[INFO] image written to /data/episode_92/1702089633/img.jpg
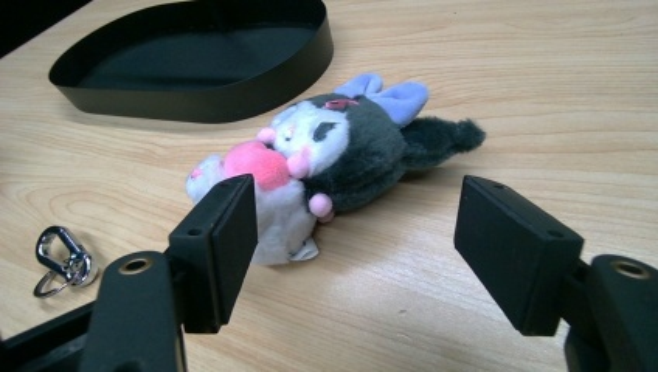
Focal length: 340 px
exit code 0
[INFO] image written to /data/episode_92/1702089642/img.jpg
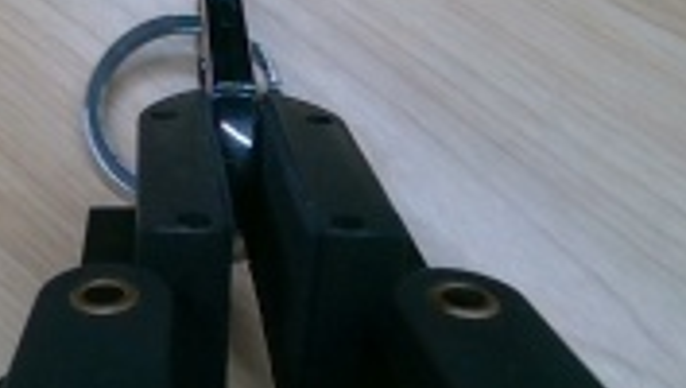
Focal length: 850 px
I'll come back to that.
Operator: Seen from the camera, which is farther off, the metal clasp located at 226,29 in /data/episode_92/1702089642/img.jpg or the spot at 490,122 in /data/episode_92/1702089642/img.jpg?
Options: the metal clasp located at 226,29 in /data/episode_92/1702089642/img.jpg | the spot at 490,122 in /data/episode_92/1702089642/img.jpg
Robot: the spot at 490,122 in /data/episode_92/1702089642/img.jpg
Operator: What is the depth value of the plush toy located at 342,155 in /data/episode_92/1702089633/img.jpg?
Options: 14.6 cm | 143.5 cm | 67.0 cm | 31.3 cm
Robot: 14.6 cm
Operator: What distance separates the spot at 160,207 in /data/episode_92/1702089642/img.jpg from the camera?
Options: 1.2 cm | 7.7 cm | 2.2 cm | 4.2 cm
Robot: 7.7 cm
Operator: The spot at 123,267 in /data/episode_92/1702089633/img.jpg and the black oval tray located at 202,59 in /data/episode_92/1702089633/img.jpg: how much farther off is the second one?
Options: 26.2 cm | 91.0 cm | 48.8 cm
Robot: 26.2 cm
